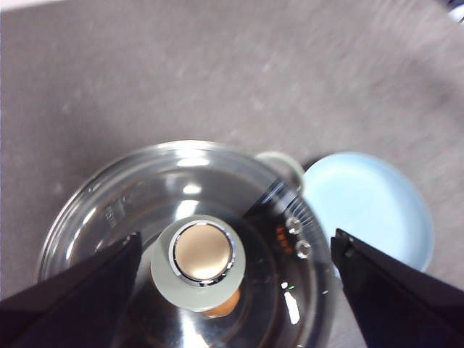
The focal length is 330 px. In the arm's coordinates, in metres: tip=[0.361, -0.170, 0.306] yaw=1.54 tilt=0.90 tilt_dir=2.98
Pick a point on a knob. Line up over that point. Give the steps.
Knob: at (204, 254)
Going straight down, the gripper lands at: (212, 292)
Gap right in the picture: about -0.007 m
Gap up in the picture: about 0.025 m
Picture right, in the arm's axes = (cos(yaw), sin(yaw)) = (cos(1.54), sin(1.54)) = (0.031, 1.000)
Picture up, in the arm's axes = (-sin(yaw), cos(yaw)) = (-1.000, 0.031)
Move = gap right * picture right + gap up * picture up = -0.007 * (0.031, 1.000) + 0.025 * (-1.000, 0.031) = (-0.025, -0.006) m
Goal = tip + move = (0.361, -0.170) + (-0.025, -0.006) = (0.336, -0.176) m
Distance to move = sqrt((-0.025)^2 + (-0.006)^2) = 0.026 m
Lined up before the move (within 0.02 m)? 0.026 >= 0.02, so no
